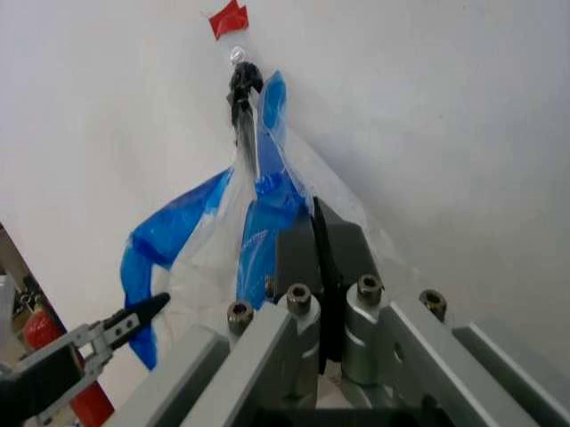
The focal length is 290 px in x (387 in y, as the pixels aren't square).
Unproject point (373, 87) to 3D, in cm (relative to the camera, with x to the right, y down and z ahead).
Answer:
(12.5, -13.1, 39.0)

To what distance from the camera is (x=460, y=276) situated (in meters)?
0.44

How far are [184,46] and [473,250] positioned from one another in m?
0.50

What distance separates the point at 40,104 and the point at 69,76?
10.5 cm

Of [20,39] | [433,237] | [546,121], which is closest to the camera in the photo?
[546,121]

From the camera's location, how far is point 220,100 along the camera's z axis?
461 mm

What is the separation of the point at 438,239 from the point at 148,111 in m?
0.51

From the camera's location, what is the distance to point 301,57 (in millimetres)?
405

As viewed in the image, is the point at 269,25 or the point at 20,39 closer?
the point at 269,25

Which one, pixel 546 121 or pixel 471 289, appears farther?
pixel 471 289

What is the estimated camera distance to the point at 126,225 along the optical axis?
0.62 meters

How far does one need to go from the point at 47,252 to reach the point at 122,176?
35.2 cm

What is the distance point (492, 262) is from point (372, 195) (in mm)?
188

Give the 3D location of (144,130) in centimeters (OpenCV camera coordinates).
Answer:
(-25.0, -11.8, 52.4)

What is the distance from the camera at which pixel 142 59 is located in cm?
47.8

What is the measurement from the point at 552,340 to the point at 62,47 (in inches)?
35.15

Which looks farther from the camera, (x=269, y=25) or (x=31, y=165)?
(x=31, y=165)

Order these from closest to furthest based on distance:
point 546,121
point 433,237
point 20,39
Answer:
point 546,121 → point 433,237 → point 20,39

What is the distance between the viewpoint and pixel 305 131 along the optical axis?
43.5 centimetres

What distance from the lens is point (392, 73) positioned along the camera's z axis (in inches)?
14.86

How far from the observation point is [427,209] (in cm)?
42.1

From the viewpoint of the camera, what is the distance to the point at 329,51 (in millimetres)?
391

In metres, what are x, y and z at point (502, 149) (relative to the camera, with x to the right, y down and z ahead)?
(0.287, -0.066, 0.368)
